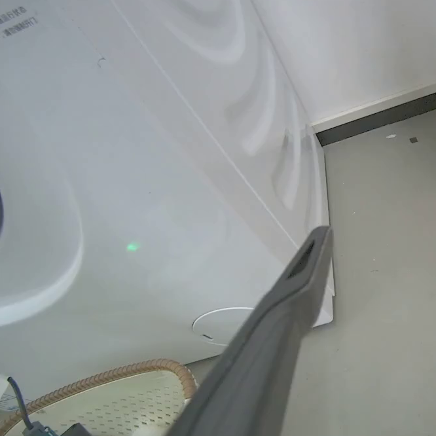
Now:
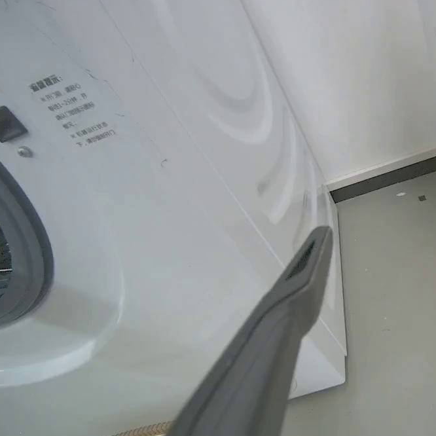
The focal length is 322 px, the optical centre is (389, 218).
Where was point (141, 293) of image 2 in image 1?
[100, 226]
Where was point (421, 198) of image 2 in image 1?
[413, 140]
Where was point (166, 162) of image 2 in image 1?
[103, 61]
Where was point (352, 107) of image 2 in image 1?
[337, 35]
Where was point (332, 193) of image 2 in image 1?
[318, 135]
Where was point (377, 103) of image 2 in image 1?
[364, 31]
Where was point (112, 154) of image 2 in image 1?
[37, 50]
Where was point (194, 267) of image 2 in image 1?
[155, 195]
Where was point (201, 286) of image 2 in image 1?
[167, 217]
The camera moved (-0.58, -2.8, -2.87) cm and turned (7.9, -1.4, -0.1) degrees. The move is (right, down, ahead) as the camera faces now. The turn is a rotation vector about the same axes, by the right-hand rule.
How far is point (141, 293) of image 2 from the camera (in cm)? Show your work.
In image 1: (100, 226)
Lens distortion: too large to triangulate
Depth by eye ≈ 30.4 cm
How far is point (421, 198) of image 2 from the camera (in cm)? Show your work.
In image 1: (413, 140)
Lens distortion: small
Corrected for the turn = (413, 140) rotated by (-7.9, 1.4, 0.1) degrees = (420, 186)
Disparity in y = 186 - 198 = -12 px
Pixels from centre = 186 - 218 = -32 px
Depth = (focal length · move down - pixels from centre · move ahead) / disparity = (322 · (-2.8) - (-32) · (-2.87)) / (-12) = (-901.6 - 91.84) / (-12) = -993.44 / (-12) = 82.8 cm
